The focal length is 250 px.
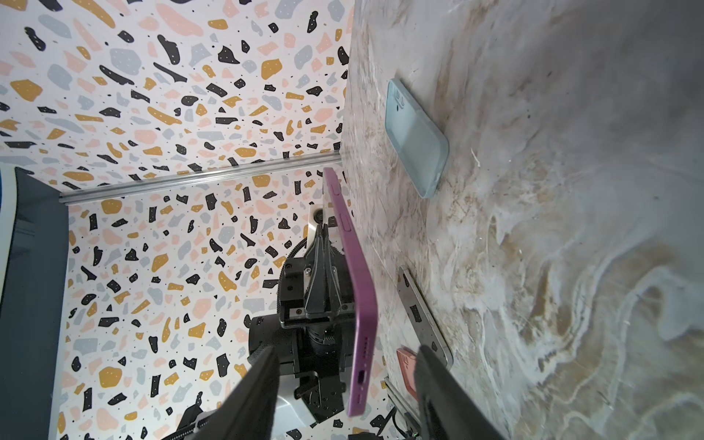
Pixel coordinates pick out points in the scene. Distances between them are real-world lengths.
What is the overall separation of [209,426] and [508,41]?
0.741 feet

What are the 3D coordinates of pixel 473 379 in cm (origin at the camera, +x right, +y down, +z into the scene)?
(13.3, 15.9, 25.9)

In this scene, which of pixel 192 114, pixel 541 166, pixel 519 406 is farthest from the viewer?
pixel 192 114

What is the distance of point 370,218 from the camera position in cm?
59.5

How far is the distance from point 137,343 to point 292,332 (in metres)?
0.764

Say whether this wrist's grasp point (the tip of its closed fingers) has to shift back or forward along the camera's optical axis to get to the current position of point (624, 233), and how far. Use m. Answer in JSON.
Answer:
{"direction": "forward", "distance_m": 0.019}

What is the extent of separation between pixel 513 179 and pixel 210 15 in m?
0.585

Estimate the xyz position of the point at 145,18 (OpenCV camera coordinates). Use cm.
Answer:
(-36.9, -34.2, 45.1)

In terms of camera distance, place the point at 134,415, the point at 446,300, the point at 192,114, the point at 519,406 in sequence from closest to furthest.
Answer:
the point at 519,406, the point at 446,300, the point at 192,114, the point at 134,415

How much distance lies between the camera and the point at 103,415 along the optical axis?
69.8 cm

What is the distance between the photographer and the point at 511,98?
0.528ft

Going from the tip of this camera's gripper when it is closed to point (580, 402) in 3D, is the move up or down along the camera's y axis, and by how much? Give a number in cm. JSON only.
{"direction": "down", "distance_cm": 5.3}

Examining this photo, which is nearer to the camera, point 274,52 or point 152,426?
point 274,52

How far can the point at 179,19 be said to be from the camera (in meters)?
0.464

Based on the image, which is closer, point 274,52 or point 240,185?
point 274,52

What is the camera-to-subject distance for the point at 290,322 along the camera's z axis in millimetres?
252

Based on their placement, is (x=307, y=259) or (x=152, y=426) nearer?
(x=307, y=259)

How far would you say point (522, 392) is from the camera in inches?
7.60

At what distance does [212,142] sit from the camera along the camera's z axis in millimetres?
763

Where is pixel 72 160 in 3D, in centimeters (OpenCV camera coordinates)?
(-79.1, -15.6, 70.8)

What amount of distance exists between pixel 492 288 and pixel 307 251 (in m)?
0.176

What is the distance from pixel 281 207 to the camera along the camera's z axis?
89.7cm

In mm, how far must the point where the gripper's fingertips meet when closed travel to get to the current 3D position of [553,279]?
142

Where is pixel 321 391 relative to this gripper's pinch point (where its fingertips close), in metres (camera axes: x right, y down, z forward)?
(-0.032, 0.156, 0.219)

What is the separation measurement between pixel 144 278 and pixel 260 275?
1.207 feet

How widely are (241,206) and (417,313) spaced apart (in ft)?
2.398

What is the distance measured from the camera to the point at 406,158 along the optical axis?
326 millimetres
